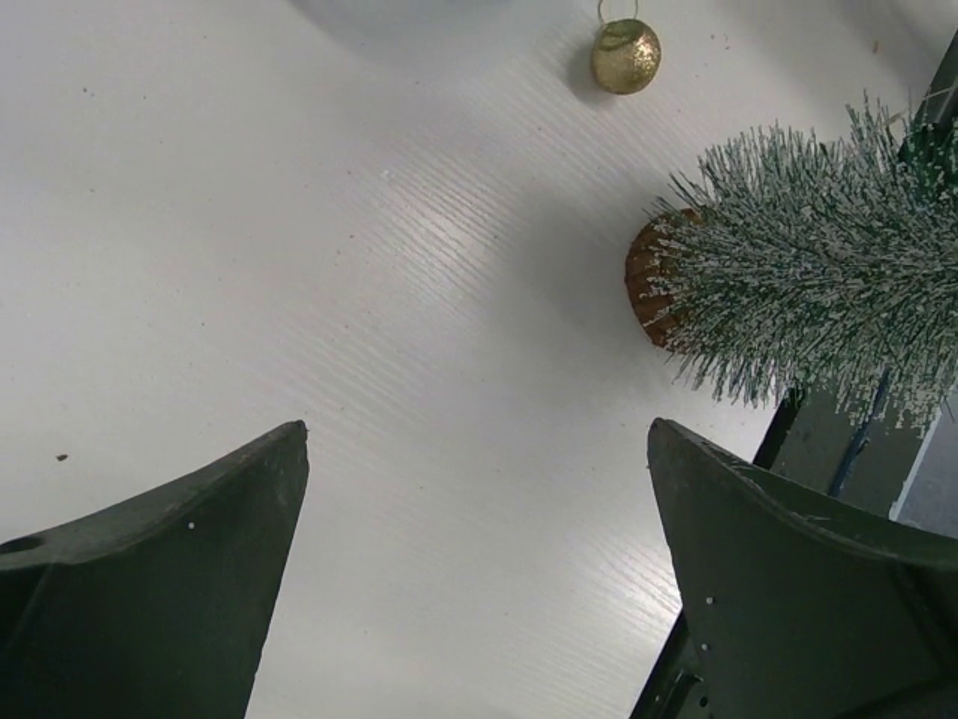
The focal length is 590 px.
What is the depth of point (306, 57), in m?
0.277
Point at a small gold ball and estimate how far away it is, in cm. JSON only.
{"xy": [626, 56], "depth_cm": 30.8}
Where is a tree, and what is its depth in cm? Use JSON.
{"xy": [821, 285], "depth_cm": 22.7}
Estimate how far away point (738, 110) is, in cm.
37.4
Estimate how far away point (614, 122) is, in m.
0.339
